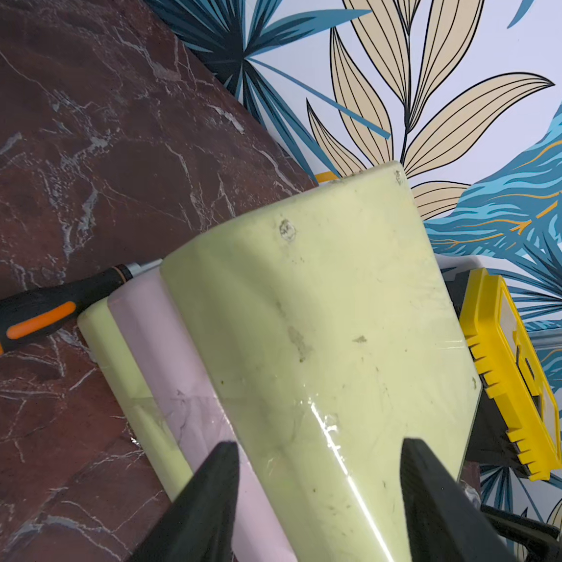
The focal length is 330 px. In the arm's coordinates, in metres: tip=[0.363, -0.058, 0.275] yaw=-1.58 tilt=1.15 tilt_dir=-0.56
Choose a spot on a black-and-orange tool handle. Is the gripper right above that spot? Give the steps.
Black-and-orange tool handle: pixel (17, 323)
Where the gripper would land: (62, 436)
Offset right in the picture ≈ -0.052 m
Offset up in the picture ≈ 0.066 m
Picture right, in the arm's axes = (cos(yaw), sin(yaw)) = (cos(-1.58), sin(-1.58)) = (-0.009, -1.000)
Picture up, in the arm's axes = (-sin(yaw), cos(yaw)) = (1.000, -0.009)
Move = offset right × picture right + offset up × picture up = -0.052 × (-0.009, -1.000) + 0.066 × (1.000, -0.009) = (0.066, 0.051) m
New position = tip + move = (0.363, -0.058) + (0.066, 0.051) = (0.429, -0.007) m
Length of the move = √(0.066² + 0.051²) = 0.083 m
Lined up (within 0.02 m)? 0.083 ≥ 0.02, so no
